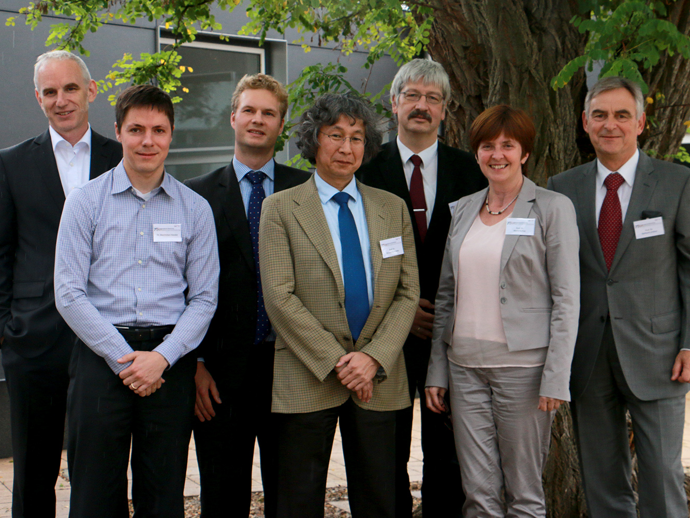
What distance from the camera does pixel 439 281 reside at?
3.14 metres

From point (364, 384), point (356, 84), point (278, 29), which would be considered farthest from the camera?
point (356, 84)

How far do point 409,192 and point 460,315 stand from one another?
0.80 meters

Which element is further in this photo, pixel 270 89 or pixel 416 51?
pixel 416 51

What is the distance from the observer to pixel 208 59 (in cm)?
710

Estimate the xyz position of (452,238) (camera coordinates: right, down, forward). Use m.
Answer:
(0.48, -0.09, 3.03)

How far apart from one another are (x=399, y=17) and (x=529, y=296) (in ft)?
8.86

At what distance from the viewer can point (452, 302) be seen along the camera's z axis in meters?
3.04

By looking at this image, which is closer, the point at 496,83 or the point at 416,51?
the point at 496,83

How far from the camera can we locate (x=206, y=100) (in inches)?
282

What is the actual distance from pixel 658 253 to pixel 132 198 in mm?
2216

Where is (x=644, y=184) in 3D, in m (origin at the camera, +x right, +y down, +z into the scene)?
(1.31, -0.33, 2.94)

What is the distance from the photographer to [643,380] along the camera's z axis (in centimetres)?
286

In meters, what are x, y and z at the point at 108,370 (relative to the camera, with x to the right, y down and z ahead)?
(-0.90, 0.42, 2.58)

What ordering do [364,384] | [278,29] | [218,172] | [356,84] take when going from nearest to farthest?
1. [364,384]
2. [218,172]
3. [278,29]
4. [356,84]

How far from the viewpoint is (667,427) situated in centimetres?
285

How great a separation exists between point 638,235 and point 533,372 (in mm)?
752

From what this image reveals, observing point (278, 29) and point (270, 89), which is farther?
point (278, 29)

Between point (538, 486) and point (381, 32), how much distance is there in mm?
5144

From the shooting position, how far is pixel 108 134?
251 inches

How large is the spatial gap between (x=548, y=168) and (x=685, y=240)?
3.65 ft

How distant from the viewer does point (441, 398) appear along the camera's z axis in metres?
3.03

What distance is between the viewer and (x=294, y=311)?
8.82 feet
